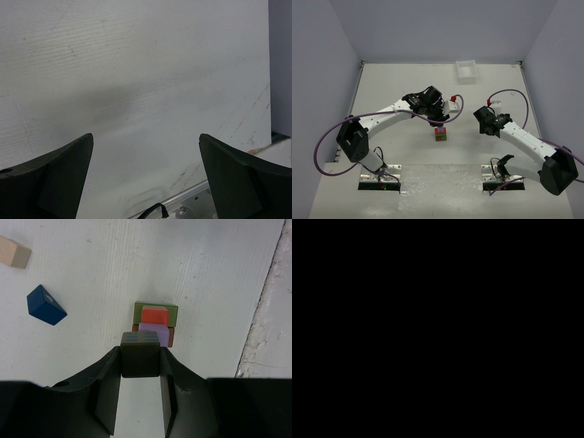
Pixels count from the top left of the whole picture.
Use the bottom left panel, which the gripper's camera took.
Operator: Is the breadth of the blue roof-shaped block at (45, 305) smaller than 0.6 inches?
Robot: No.
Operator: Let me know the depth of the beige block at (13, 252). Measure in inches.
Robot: 8.7 inches.
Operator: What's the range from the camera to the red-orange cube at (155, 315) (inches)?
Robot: 7.9 inches.
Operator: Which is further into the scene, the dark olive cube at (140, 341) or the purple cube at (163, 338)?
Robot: The purple cube.
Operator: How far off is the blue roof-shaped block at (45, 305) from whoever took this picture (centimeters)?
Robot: 24.0 centimeters.
